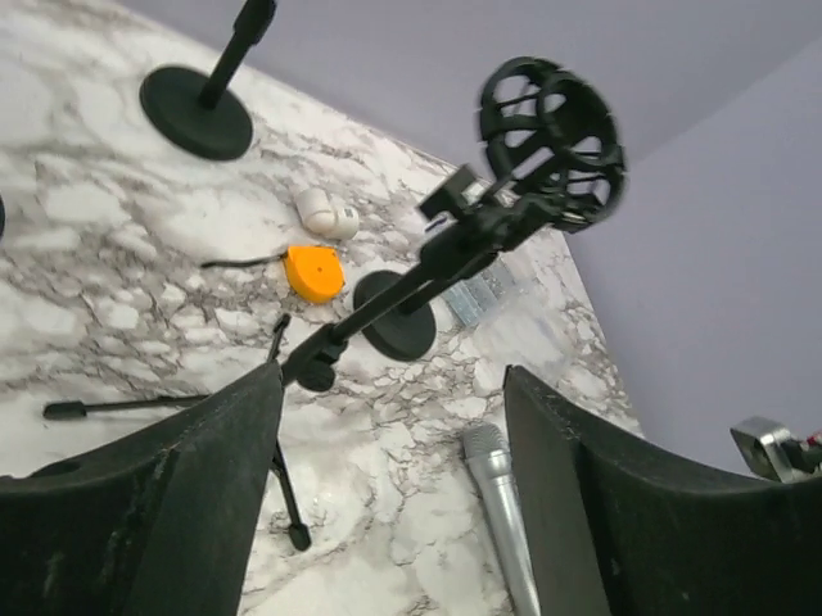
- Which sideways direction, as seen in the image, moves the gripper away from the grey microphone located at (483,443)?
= left
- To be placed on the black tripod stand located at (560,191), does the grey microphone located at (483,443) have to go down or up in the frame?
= up
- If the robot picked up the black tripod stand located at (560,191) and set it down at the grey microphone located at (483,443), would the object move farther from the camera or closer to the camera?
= farther
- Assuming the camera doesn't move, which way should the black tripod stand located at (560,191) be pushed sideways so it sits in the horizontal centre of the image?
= left
